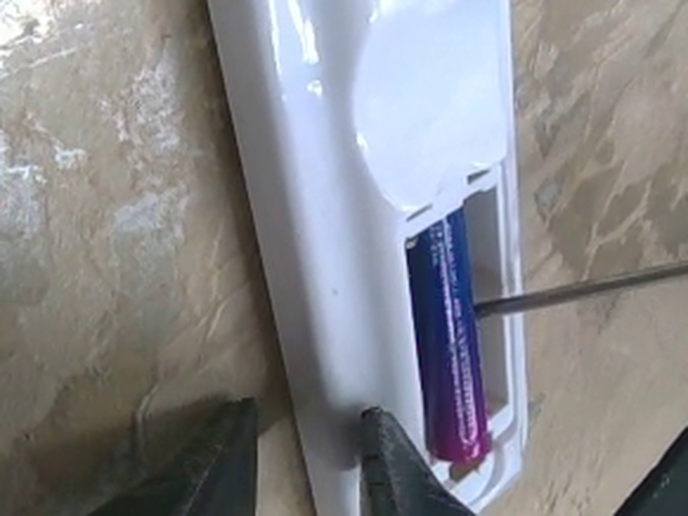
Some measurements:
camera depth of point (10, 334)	0.12 m
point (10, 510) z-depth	0.13 m
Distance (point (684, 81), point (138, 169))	0.15 m
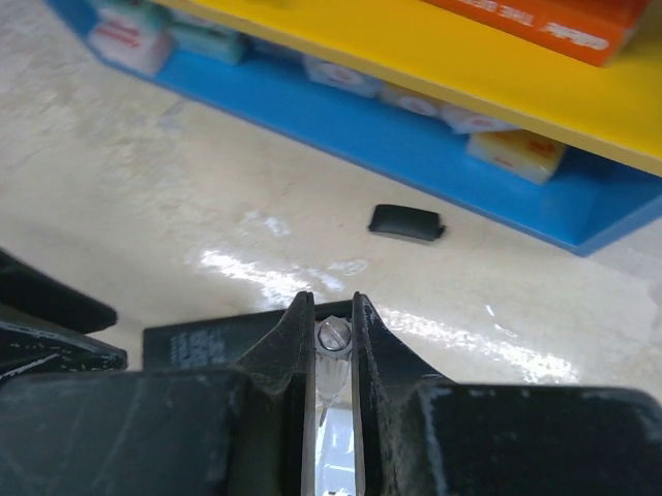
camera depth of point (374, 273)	0.34 m
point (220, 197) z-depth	0.37 m
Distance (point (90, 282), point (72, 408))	0.39 m
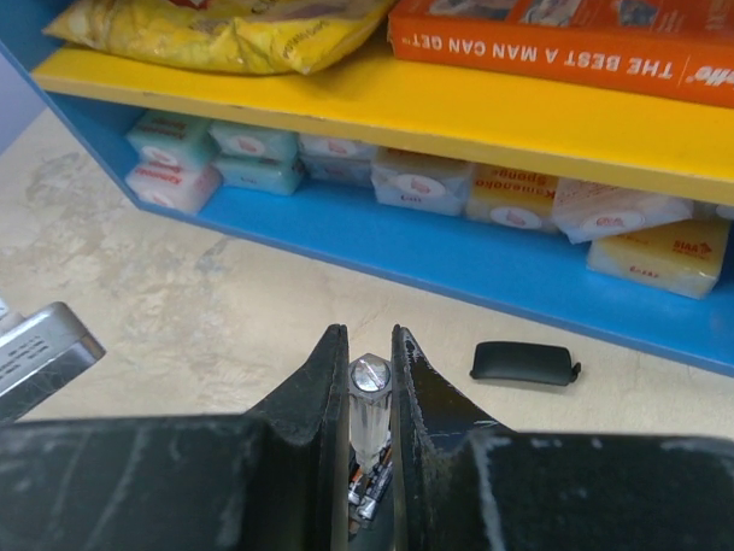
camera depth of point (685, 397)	0.26 m
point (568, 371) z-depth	0.27 m
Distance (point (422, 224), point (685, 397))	0.20 m
